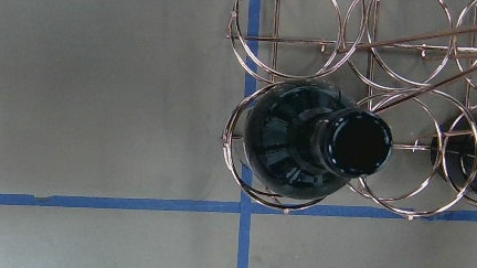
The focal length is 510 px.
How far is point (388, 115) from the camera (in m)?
0.46
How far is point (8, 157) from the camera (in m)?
0.46
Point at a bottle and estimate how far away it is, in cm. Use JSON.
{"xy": [311, 141], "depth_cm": 23.2}
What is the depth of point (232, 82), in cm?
45.1
